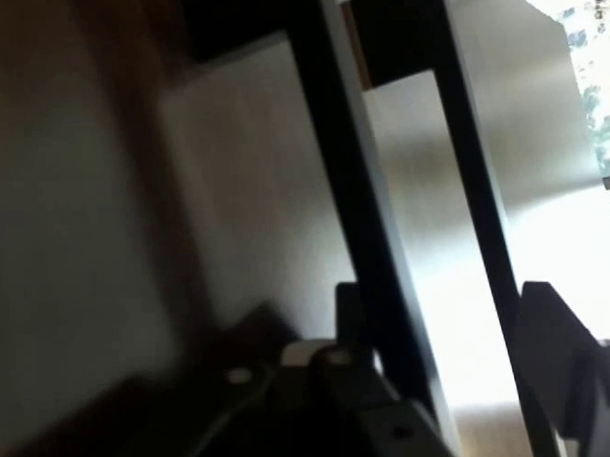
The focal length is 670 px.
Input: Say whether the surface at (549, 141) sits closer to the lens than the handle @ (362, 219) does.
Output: no
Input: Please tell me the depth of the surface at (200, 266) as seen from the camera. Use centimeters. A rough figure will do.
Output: 14 cm, roughly.
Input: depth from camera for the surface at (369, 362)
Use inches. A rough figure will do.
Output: It's 5 in away.
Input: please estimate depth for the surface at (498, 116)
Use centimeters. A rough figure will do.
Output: The surface at (498, 116) sits about 39 cm away.
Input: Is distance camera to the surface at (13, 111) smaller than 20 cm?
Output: yes
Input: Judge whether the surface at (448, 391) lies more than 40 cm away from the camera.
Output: no
